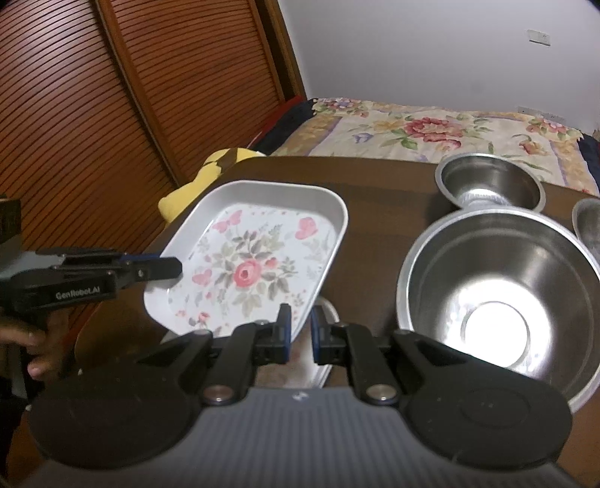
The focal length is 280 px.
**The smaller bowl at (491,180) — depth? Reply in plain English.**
It's about 27.5 centimetres away.

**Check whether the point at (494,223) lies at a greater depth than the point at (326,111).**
nope

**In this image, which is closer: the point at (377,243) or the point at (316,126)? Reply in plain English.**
The point at (377,243) is in front.

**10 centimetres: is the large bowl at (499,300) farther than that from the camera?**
yep

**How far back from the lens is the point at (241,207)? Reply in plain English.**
I'd estimate 23.3 centimetres.

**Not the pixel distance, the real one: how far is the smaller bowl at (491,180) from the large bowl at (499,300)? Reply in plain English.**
Just about 16.6 centimetres.

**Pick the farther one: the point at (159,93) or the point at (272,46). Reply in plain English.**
The point at (272,46) is further.

